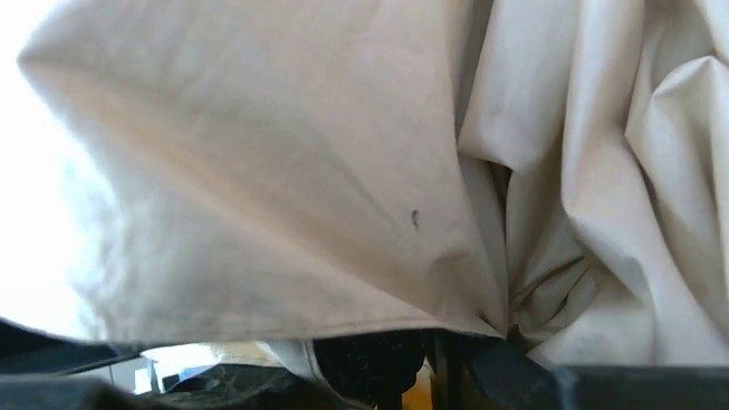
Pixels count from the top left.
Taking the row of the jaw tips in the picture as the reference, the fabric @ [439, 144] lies above it.
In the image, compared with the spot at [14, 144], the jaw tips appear lower.
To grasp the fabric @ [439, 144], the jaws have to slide right.
